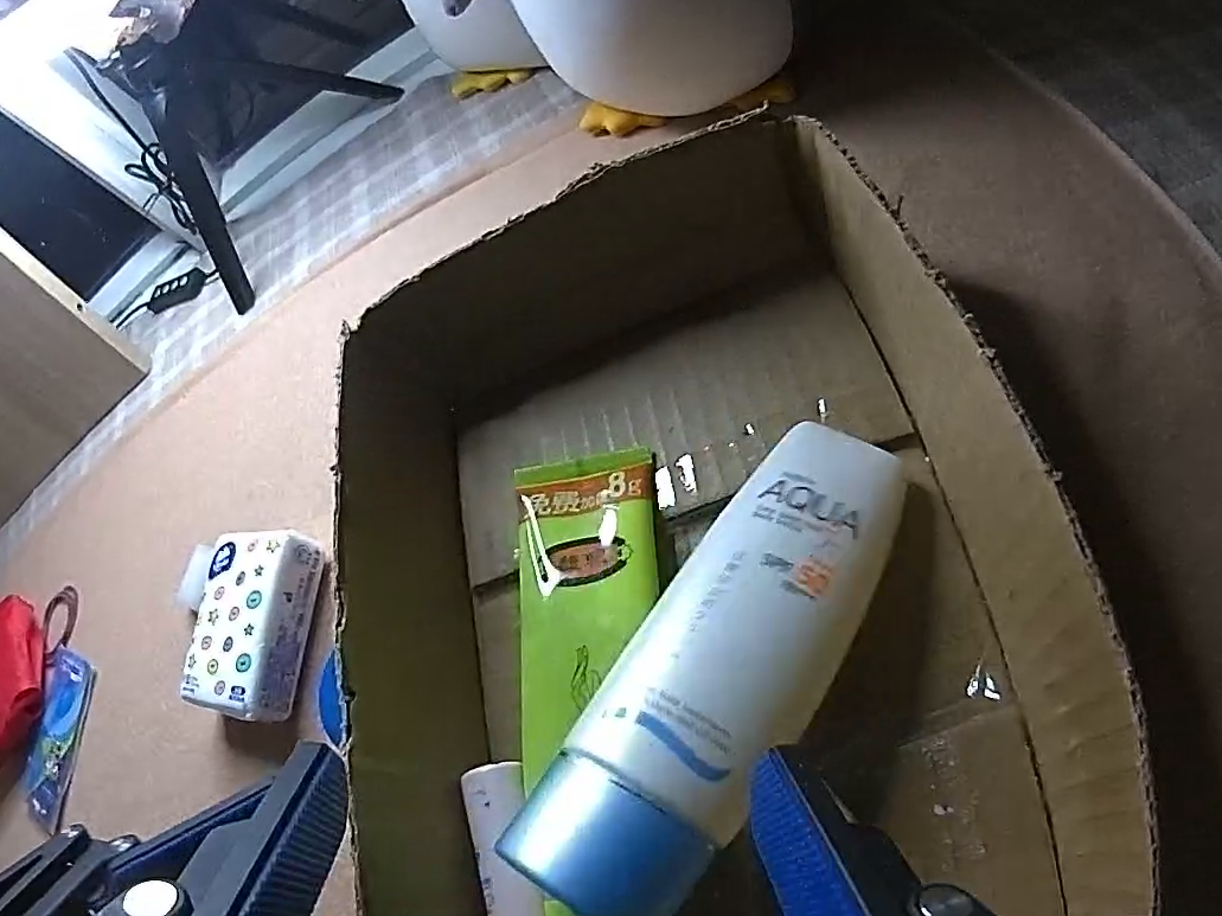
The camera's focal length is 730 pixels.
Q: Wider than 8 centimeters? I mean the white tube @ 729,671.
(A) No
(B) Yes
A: A
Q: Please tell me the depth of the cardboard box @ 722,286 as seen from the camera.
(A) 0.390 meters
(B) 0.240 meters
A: B
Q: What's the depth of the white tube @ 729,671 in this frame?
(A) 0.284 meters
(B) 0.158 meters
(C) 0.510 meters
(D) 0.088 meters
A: B
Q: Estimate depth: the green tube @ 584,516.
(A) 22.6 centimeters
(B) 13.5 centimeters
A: A
